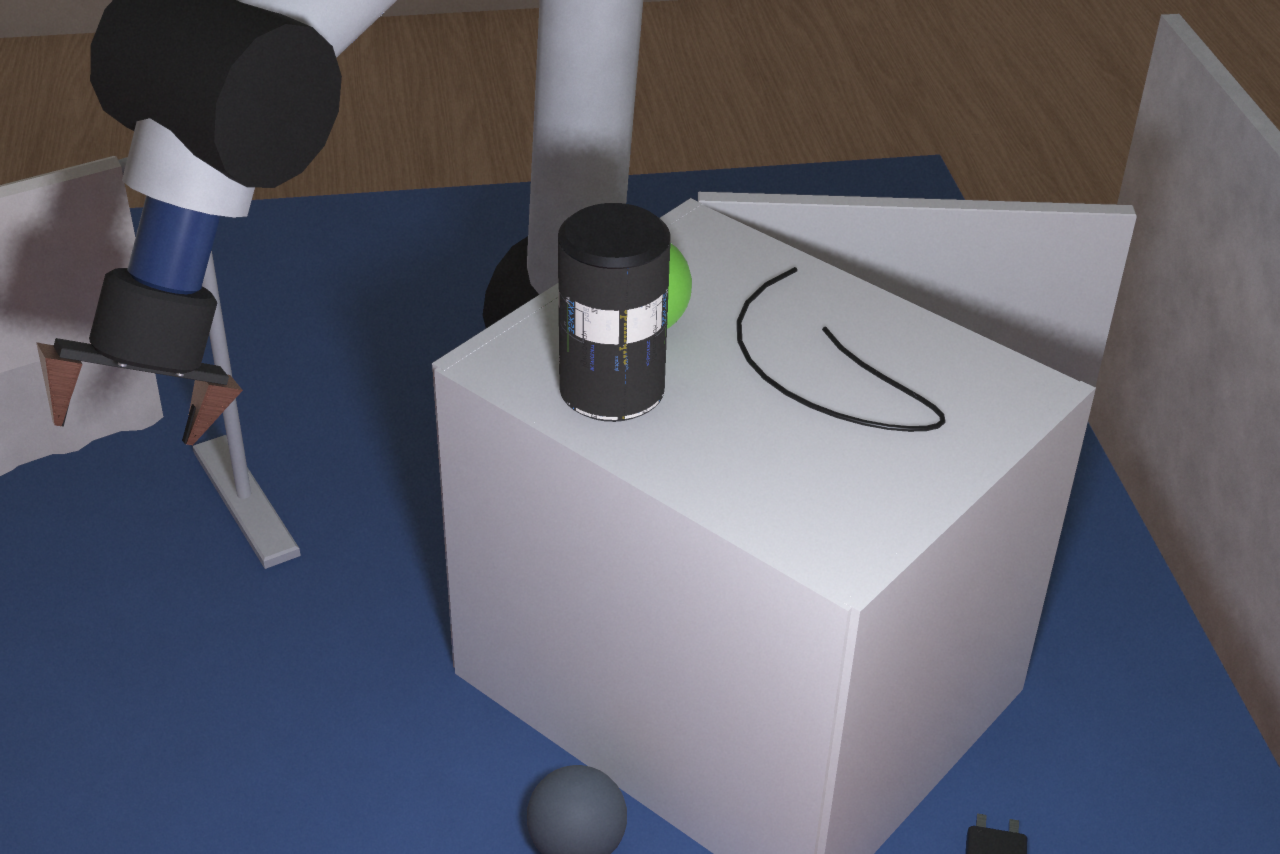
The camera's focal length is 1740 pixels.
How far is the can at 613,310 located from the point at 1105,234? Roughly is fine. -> ~450 mm
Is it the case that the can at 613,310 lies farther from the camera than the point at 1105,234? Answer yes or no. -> no
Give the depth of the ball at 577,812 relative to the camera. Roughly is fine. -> ~1125 mm
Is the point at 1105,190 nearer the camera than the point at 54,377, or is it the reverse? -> the point at 54,377
